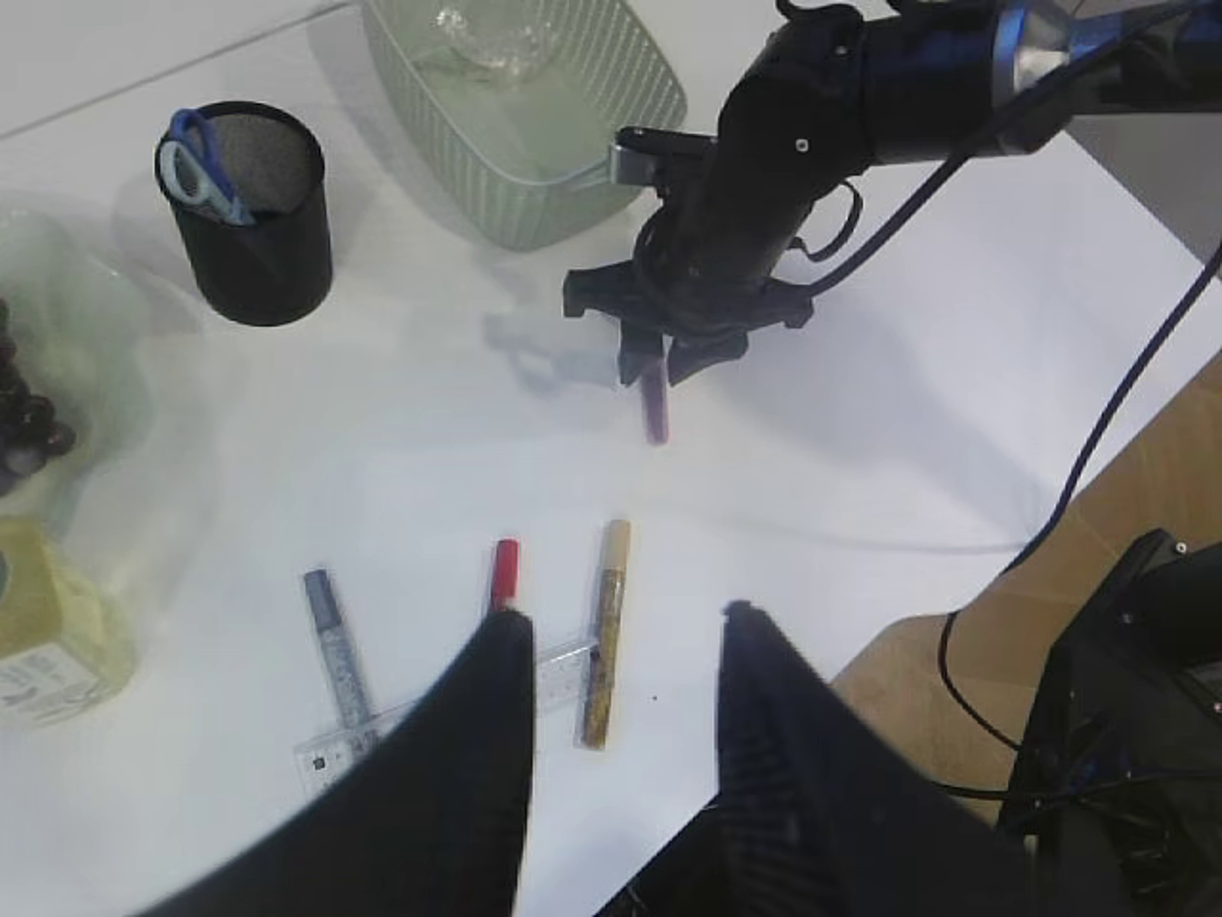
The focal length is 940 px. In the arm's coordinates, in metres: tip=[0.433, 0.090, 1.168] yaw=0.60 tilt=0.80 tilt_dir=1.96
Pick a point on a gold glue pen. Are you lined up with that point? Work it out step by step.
Gold glue pen: pixel (617, 539)
Where the gripper would land if lowered vertically: (450, 796)
Offset right in the picture ~ 0.085 m
Offset up in the picture ~ 0.143 m
Picture right, in the arm's axes = (cos(yaw), sin(yaw)) = (cos(0.60), sin(0.60)) = (0.825, 0.565)
Picture up, in the arm's axes = (-sin(yaw), cos(yaw)) = (-0.565, 0.825)
Move = offset right * picture right + offset up * picture up = 0.085 * (0.825, 0.565) + 0.143 * (-0.565, 0.825) = (-0.011, 0.166) m
Target = tip + move = (0.433, 0.090) + (-0.011, 0.166) = (0.422, 0.256) m
Distance to move = sqrt((-0.011)**2 + 0.166**2) = 0.166 m
Lined up (within 0.02 m)? 0.166 >= 0.02, so no
